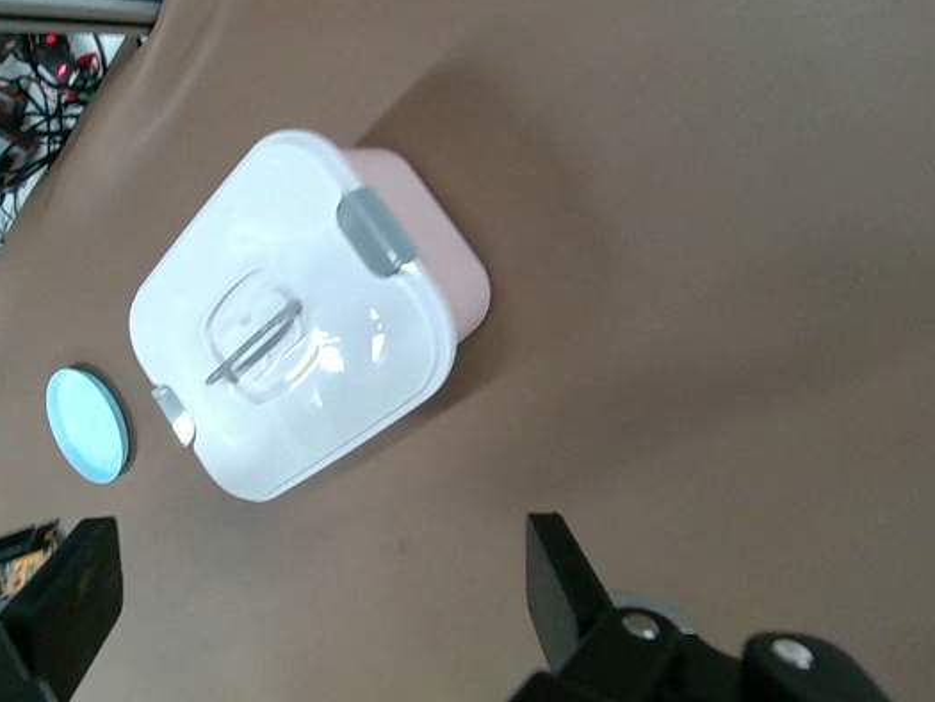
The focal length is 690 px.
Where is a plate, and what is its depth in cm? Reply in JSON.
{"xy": [86, 417], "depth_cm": 101.6}
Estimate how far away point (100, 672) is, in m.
1.24
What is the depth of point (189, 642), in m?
1.05
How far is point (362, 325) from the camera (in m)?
0.52
